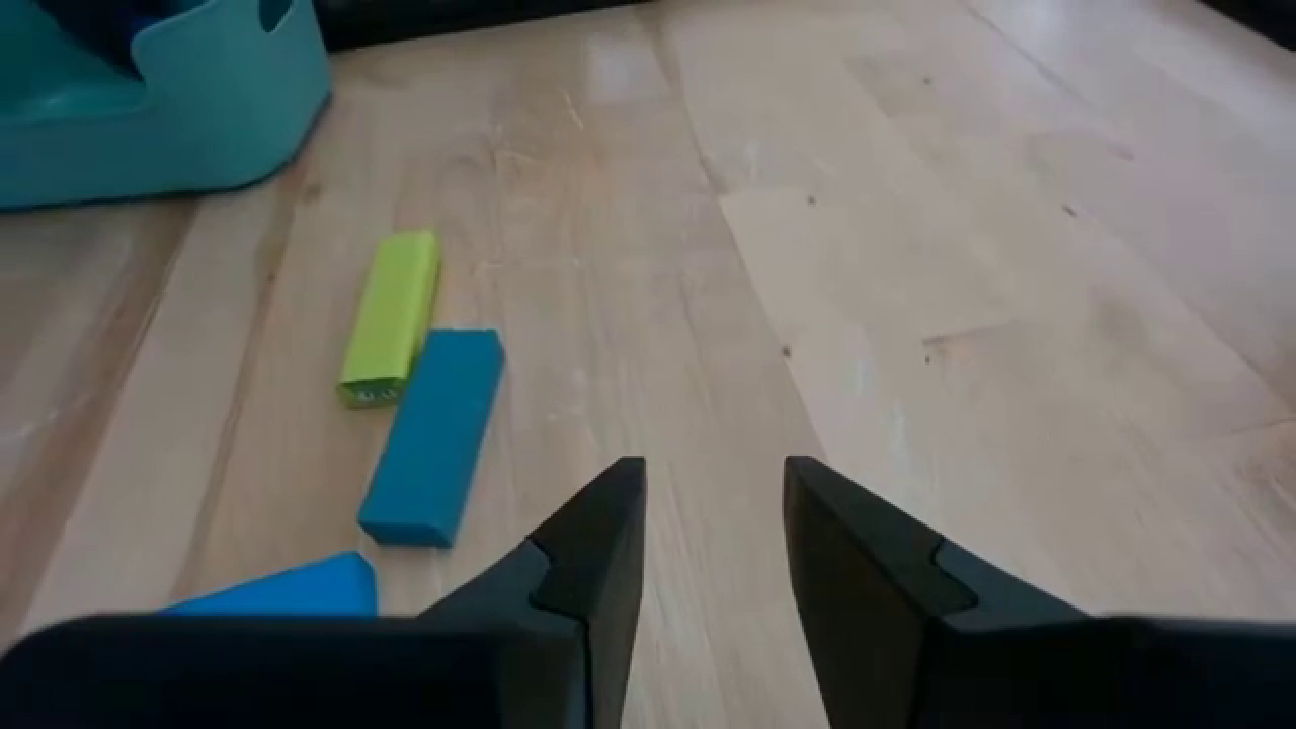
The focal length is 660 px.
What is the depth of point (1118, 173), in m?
0.274
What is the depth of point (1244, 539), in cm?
17.3
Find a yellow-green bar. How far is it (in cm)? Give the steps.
Location: (401, 270)
Endpoints: (358, 310), (426, 329)
Size in the image = √((426 − 358)² + (329 − 310)²) = 71 px
True size ≈ 2.5 cm
Distance = focal length × true size ÷ size in the image = 660 × 2.5 ÷ 71 = 23.2 cm
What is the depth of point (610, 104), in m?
0.342
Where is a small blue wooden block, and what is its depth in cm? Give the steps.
Location: (412, 509)
Endpoints: (393, 422), (478, 451)
Size in the image = √((478 − 393)² + (451 − 422)²) = 90 px
True size ≈ 2.7 cm
Distance = focal length × true size ÷ size in the image = 660 × 2.7 ÷ 90 = 19.8 cm
